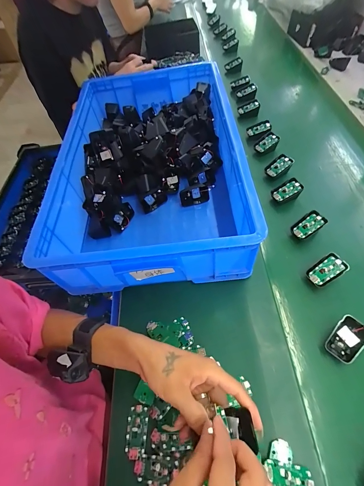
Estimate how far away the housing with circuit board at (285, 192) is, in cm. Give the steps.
Opposite edges: (272, 200), (301, 184)
Physical size ≈ 8.0 cm
Size in the image = √((301 - 272)² + (200 - 184)²) = 33 px
Focal length ≈ 250 px
Distance from the camera = focal length × physical size / size in the image = 250 × 8.0 / 33 = 60.6 cm
